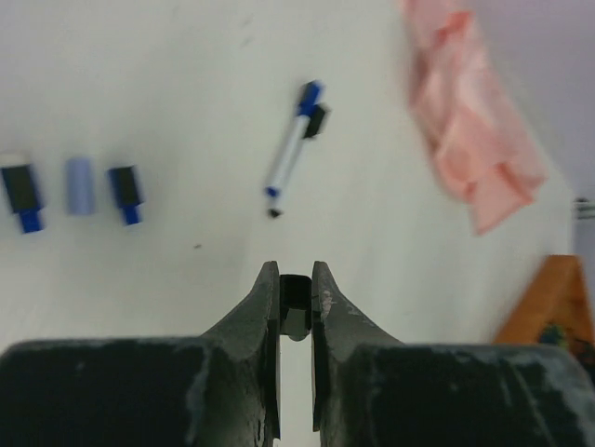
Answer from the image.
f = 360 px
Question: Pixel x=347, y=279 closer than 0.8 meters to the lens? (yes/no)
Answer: Yes

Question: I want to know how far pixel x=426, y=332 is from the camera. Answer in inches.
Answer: Around 15.7 inches.

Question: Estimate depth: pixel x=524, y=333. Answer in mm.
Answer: Its depth is about 489 millimeters.

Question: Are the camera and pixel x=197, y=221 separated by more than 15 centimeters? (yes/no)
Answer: Yes

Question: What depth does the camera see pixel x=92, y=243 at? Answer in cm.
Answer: Approximately 20.0 centimeters.

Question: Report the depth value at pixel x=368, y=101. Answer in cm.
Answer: About 35.5 centimeters.

